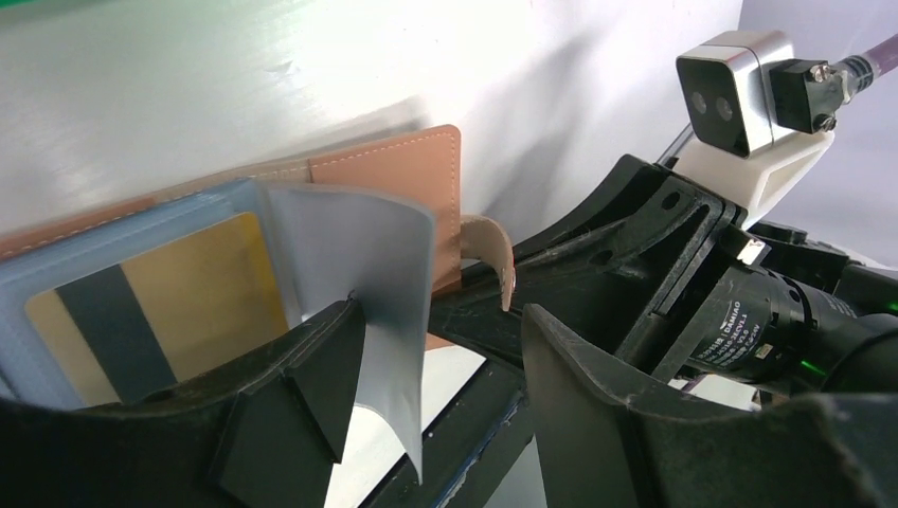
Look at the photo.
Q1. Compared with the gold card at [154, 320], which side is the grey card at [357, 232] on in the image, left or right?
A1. Right

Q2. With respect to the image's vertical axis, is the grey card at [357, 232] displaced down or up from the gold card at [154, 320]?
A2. Up

